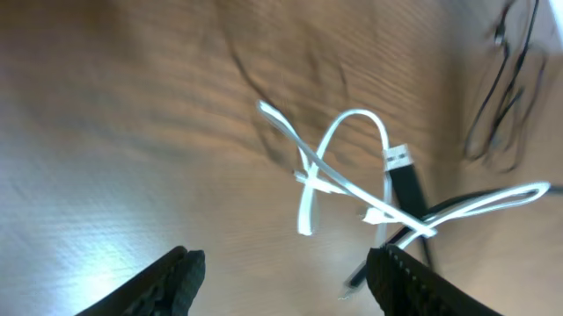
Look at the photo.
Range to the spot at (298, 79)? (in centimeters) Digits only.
22.1
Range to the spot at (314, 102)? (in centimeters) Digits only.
23.9
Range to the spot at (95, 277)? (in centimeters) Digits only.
16.6
